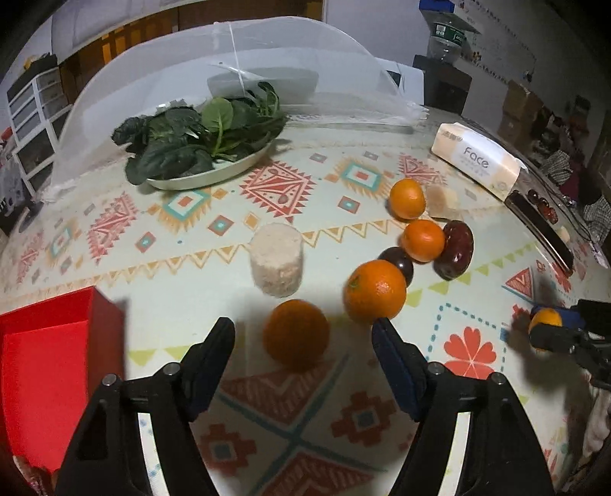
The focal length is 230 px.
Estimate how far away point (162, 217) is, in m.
0.187
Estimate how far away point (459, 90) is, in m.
0.953
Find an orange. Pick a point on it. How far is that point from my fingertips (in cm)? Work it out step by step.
Where the fingertips would meet: at (303, 319), depth ~ 13.1 cm
Orange: at (374, 292), depth ~ 11.8 cm
Ahead = object depth - fingertip depth = 11.8 - 13.1 = -1.3 cm
Right of the fingertips ~ 3.7 cm
Down from the fingertips ~ -1.7 cm
Distance = sqrt(ahead**2 + right**2 + down**2) = sqrt((-1.3)**2 + 3.7**2 + (-1.7)**2) = 4.3 cm
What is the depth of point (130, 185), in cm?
22.1
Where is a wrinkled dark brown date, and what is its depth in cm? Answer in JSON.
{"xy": [453, 262], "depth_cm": 14.4}
